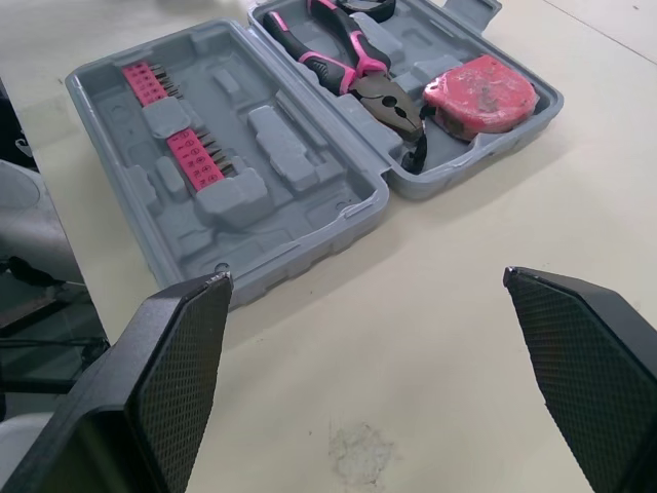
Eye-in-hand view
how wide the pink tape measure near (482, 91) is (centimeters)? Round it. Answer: It measures about 6 cm.
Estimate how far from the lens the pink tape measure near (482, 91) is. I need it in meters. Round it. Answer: It's 0.24 m away.
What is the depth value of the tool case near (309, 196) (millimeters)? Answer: The depth is 217 mm.
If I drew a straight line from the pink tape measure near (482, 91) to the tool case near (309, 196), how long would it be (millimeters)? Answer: roughly 124 mm
